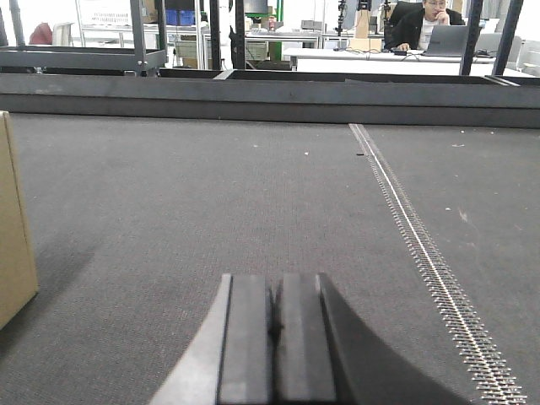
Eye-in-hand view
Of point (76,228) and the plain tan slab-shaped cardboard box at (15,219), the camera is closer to the plain tan slab-shaped cardboard box at (15,219).
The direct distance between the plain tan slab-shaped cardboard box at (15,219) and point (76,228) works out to 13.1 cm.
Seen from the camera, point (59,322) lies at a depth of 31.4 cm.
